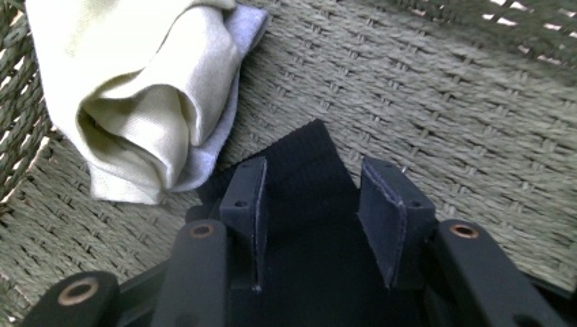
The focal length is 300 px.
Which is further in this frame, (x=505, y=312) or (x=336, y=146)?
(x=336, y=146)

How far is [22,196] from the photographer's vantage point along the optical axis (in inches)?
7.02

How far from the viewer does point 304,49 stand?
6.47 inches

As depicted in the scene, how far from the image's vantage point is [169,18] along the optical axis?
12.2 centimetres

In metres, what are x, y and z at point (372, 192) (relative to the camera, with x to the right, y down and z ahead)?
(0.027, 0.009, 0.093)

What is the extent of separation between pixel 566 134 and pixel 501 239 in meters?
0.057

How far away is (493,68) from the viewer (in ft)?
0.475

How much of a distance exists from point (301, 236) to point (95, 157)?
93 mm

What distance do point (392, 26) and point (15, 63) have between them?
19.0 cm

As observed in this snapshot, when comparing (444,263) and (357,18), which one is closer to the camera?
(444,263)

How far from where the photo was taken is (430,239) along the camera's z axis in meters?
0.072

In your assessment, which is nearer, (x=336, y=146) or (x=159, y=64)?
(x=159, y=64)

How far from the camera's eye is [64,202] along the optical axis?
17.3 centimetres

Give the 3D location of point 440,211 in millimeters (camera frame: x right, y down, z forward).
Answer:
(72, 23, 138)

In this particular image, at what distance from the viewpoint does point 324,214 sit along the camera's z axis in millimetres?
142

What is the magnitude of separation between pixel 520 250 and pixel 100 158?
18.1cm

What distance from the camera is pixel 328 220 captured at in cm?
14.2

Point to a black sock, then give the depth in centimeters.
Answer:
(300, 169), 14.1 centimeters
